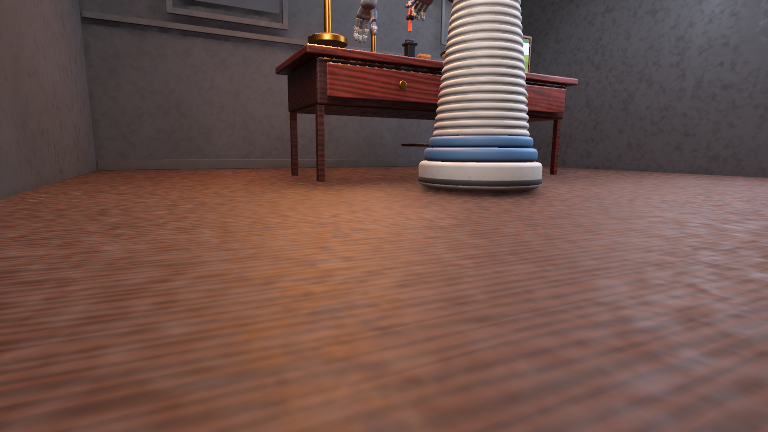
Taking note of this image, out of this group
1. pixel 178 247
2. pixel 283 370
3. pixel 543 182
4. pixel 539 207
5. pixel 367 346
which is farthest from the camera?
pixel 543 182

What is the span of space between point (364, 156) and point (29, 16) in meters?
3.049

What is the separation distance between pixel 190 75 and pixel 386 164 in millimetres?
2159

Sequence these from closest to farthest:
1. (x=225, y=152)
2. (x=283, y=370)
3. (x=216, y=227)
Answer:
(x=283, y=370)
(x=216, y=227)
(x=225, y=152)

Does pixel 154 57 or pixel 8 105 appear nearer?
pixel 8 105

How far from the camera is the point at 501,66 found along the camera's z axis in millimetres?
1786

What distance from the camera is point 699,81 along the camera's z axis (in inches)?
141.78

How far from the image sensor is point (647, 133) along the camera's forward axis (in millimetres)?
4023

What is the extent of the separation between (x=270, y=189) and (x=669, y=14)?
4.093 metres

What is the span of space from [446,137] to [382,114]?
121.1 cm

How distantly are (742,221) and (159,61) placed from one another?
4106 mm

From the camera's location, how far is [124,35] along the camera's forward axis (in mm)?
3434

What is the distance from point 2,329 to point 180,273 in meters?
0.223

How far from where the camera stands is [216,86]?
381.5 centimetres

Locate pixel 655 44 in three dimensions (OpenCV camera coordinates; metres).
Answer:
(2.622, -1.656, 3.902)

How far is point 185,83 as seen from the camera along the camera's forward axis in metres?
3.694

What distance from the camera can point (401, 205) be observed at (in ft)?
4.717

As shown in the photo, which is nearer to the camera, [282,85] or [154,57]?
[154,57]

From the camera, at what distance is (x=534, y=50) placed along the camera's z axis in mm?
5180

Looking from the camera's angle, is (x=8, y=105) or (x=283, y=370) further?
(x=8, y=105)

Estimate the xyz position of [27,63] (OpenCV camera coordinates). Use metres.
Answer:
(-1.703, -0.729, 1.930)

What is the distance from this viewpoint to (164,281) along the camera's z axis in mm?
599

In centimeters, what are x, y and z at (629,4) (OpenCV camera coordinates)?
(248.7, -214.3, 409.3)
